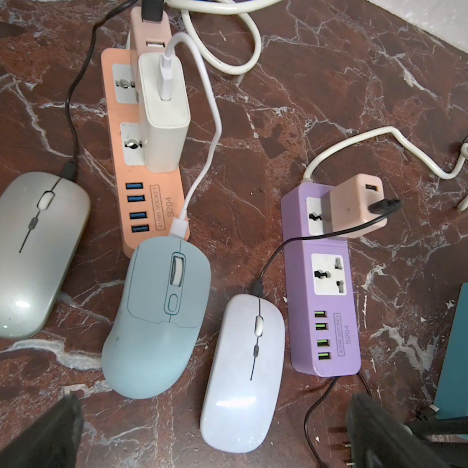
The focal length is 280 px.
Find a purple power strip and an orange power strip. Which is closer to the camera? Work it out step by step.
Purple power strip: pixel (309, 303), depth ≈ 23.6 cm
Orange power strip: pixel (150, 192), depth ≈ 21.4 cm
Compare the depths: 21.4 < 23.6
Closer to the camera: orange power strip
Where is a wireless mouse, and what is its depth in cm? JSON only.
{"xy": [25, 244], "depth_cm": 18.5}
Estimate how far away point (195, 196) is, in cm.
25.9
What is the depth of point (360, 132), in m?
0.344
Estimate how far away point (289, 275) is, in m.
0.263
